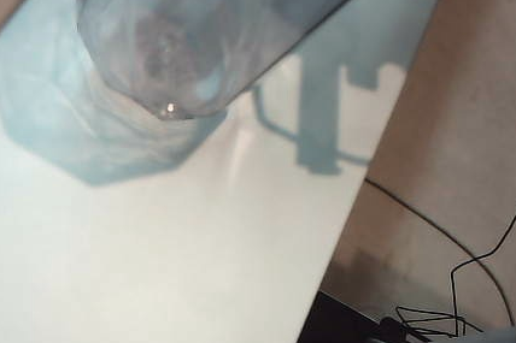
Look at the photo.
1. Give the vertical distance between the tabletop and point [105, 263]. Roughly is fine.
About 0 inches
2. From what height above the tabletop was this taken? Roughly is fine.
About 8 inches
